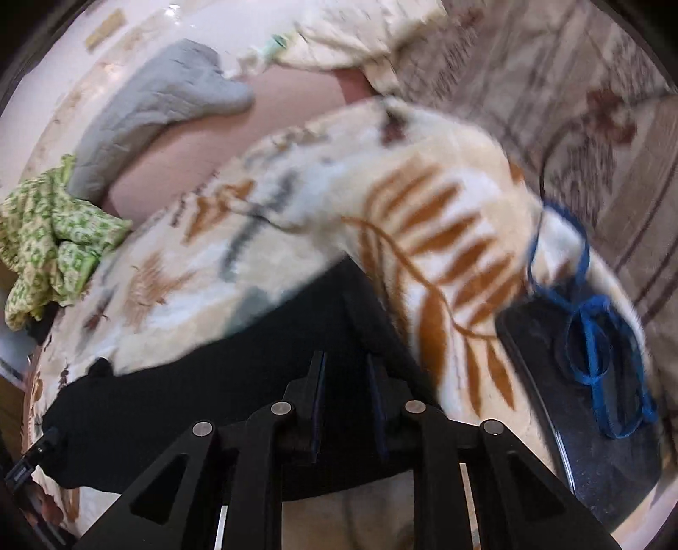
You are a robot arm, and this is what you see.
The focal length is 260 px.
1. how far away is the pants located at (x=237, y=394) from the camera in this shot
Measure in millimetres.
about 139 millimetres
2. Which is farther away in this picture, the point at (x=223, y=197) or the point at (x=409, y=510)?
the point at (x=223, y=197)
3. Next: depth of the point at (x=234, y=123) minus depth of the point at (x=302, y=449). Measure in millimetres.
about 359 millimetres
4. how far behind the point at (x=359, y=260), depth-wise, is the point at (x=250, y=118) (millimetres)?
about 274 millimetres
5. What's the 3D distance the pants located at (x=237, y=394) to the point at (x=250, y=118) (millimetres)?
about 527 millimetres
6. Give me the depth of the point at (x=187, y=96). Measure in millimetres.
about 326 millimetres
